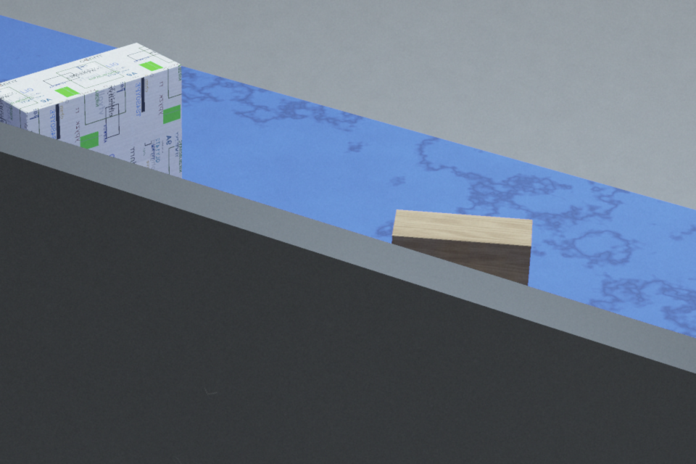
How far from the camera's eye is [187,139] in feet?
6.495

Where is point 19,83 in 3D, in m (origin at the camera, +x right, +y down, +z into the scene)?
(-0.268, -0.121, 1.632)

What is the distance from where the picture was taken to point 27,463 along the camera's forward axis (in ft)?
2.616

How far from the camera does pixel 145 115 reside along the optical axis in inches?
65.79

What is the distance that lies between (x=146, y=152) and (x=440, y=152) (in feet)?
1.267

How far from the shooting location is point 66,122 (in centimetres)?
161.5

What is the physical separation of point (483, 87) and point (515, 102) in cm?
9.7

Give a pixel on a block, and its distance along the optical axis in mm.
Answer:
(469, 241), 1192 mm

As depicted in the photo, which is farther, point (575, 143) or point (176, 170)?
point (575, 143)

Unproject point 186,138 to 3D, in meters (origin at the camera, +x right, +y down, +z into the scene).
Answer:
(-0.160, -0.093, 1.983)

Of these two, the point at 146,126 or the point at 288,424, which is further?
the point at 146,126

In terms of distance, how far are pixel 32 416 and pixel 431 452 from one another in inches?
7.21

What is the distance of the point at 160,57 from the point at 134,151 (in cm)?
8.3

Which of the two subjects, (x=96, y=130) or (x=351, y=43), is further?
(x=351, y=43)

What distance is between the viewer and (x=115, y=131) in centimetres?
165.5

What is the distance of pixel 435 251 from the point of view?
119.7cm

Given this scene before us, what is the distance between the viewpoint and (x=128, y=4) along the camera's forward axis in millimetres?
4571

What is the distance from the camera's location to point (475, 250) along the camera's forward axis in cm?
119.4
